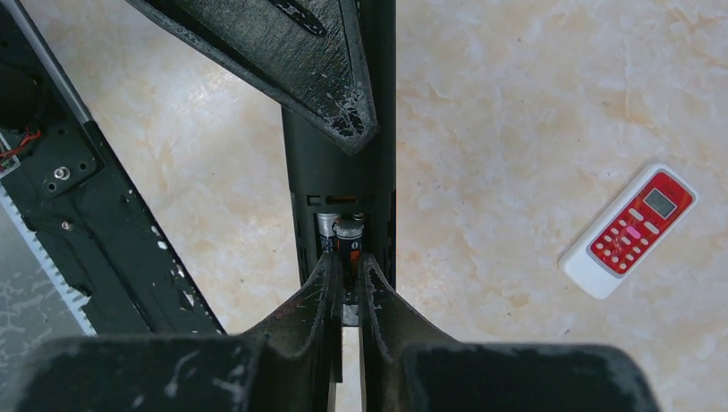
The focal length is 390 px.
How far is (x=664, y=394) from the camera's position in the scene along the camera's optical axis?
384 millimetres

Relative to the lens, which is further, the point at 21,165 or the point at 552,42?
the point at 21,165

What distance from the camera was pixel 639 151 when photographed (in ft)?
1.196

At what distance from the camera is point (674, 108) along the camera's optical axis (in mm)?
360

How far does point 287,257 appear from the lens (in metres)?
0.390

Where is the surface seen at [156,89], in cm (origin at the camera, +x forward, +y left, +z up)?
(38.2, 20.8, 11.6)

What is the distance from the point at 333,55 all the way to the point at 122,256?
38.2cm

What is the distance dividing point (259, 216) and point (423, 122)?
18.6 centimetres

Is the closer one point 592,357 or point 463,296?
point 592,357

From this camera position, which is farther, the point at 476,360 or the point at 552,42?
the point at 552,42

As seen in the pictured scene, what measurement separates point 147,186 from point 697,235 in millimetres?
543

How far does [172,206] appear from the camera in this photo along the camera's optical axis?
1.284ft

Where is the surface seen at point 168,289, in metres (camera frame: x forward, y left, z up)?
(0.396, 0.202, -0.086)

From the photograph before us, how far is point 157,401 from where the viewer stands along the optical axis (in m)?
0.030

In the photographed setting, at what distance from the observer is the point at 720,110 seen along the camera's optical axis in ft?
1.175

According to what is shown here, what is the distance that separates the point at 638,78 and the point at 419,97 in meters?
0.203

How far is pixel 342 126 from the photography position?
120 mm

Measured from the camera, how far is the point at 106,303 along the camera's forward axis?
395 mm

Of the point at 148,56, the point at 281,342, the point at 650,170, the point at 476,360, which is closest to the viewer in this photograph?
the point at 476,360

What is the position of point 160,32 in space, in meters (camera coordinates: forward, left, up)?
(0.377, 0.201, 0.171)

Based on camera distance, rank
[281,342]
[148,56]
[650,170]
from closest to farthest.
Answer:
[281,342] → [650,170] → [148,56]

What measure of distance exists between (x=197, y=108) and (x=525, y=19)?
326mm

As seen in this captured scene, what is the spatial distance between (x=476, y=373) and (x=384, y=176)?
0.117 meters
